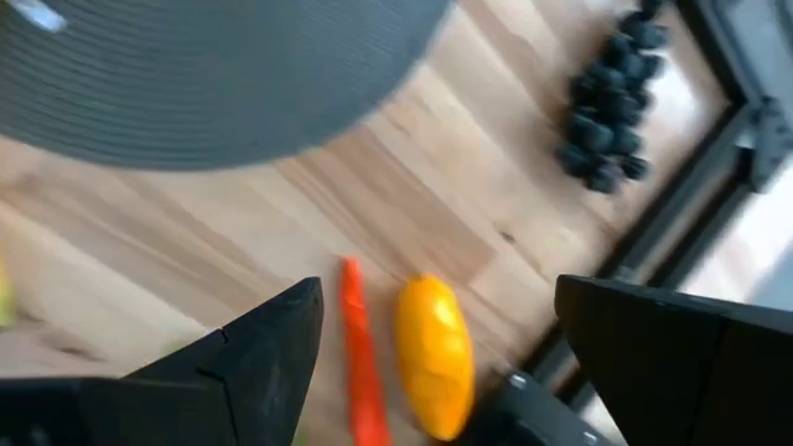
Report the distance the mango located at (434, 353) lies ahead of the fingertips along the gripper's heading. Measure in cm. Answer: 11.9 cm
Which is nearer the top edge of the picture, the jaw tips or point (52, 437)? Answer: the jaw tips
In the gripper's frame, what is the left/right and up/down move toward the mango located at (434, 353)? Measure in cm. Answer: right: 0.8 cm, down: 11.5 cm
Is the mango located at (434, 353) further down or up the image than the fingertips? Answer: down
